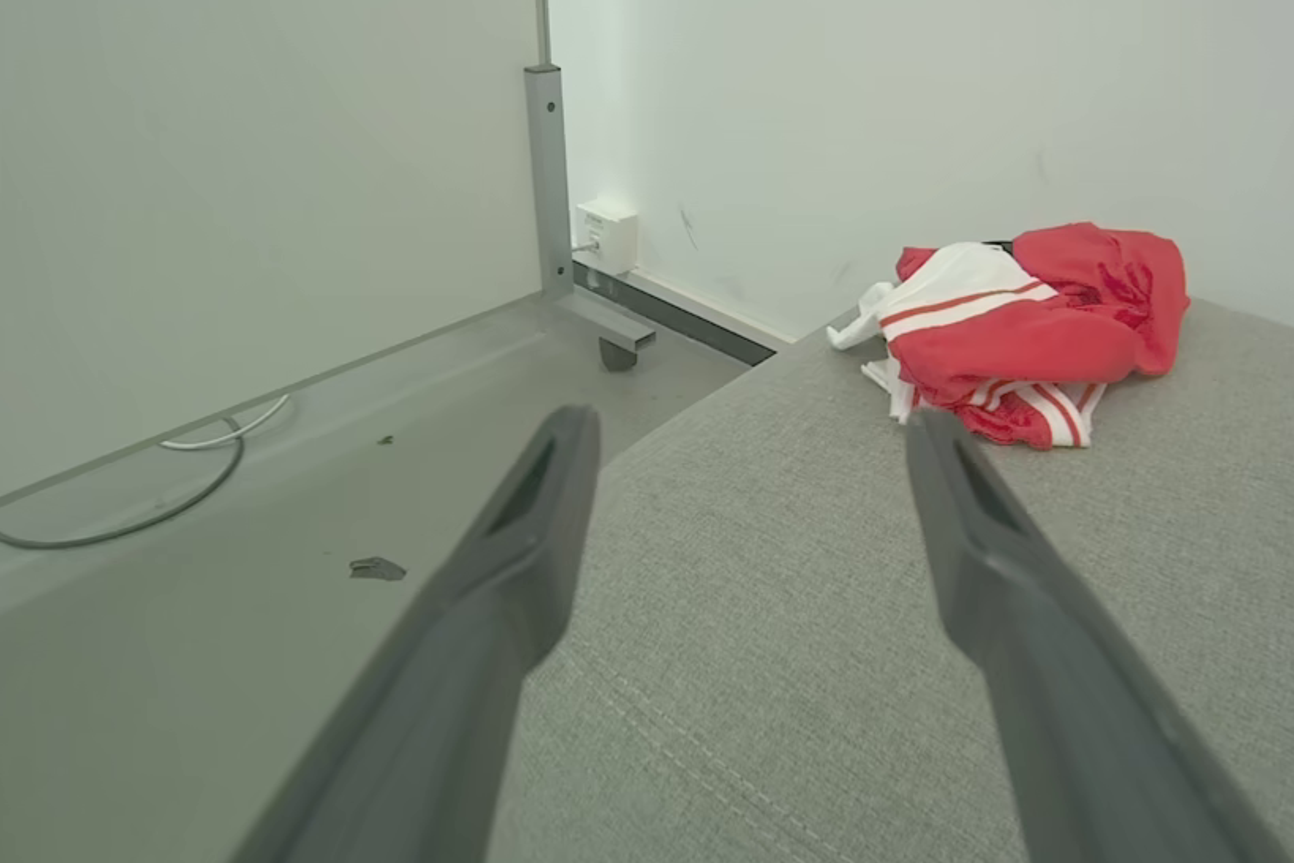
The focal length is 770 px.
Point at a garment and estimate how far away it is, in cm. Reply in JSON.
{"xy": [1015, 329], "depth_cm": 34.8}
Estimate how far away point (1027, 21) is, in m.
0.671
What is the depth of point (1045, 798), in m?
0.064
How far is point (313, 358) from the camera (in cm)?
75.6
